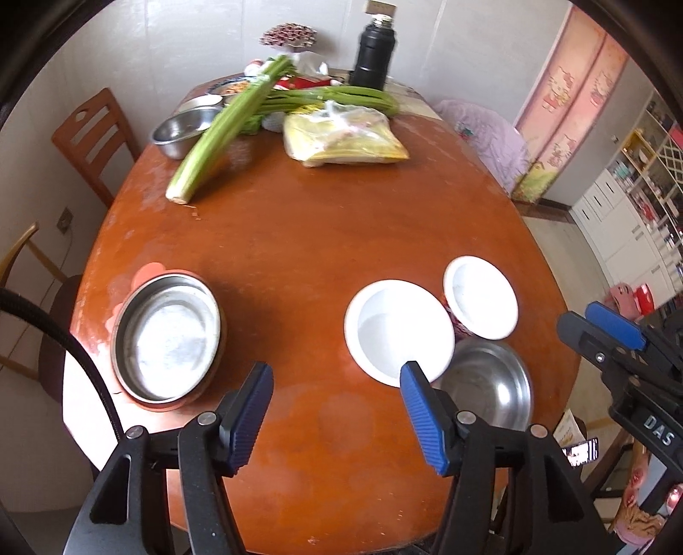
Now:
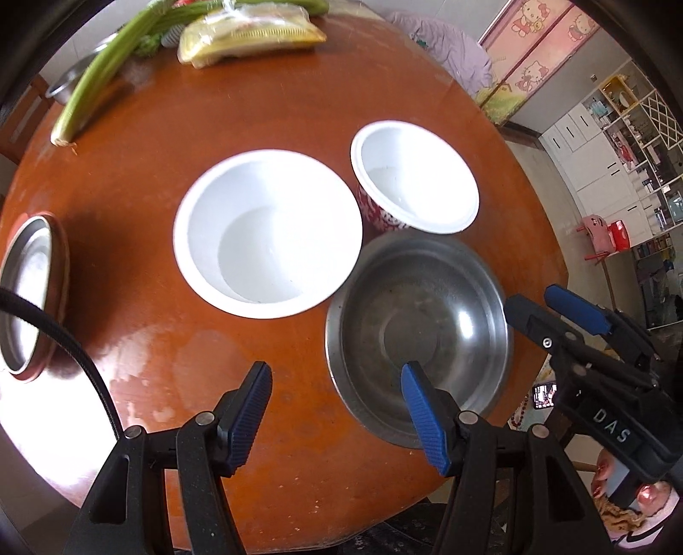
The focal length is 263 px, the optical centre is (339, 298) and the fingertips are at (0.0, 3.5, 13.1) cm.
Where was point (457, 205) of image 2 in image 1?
[503, 317]
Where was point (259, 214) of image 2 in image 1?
[381, 319]
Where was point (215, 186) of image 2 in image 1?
[367, 303]
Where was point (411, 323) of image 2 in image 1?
[468, 392]
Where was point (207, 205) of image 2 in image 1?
[361, 314]
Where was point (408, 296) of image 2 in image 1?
[468, 376]
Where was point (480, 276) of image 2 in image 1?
[514, 364]
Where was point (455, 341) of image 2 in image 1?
[495, 405]
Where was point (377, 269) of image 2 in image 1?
[455, 360]
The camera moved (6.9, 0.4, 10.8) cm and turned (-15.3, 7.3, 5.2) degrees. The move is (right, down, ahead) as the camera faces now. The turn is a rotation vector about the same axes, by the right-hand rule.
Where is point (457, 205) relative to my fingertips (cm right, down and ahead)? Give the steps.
In image 1: (503, 317)
Lens distortion: too large to triangulate
Depth by eye ≈ 19.0 cm
Right of the camera ≈ 9.7 cm
Down from the camera ≈ -7.6 cm
From the fingertips = (right, down, depth) - fingertips = (9.7, -7.6, 19.0) - (0.0, 3.5, 13.1) = (9.7, -11.1, 5.9) cm
Is that point where the fingertips would close? no
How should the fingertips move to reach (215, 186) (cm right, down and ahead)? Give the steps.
In image 1: (367, 303)
Lens distortion: too large to triangulate
Depth by eye ≈ 13.8 cm
Right of the camera ≈ -7.6 cm
Down from the camera ≈ -6.9 cm
From the fingertips = (right, down, depth) - fingertips = (-7.6, -6.9, 13.8) - (0.0, 3.5, 13.1) = (-7.6, -10.4, 0.7) cm
Is that point where the fingertips would close? no
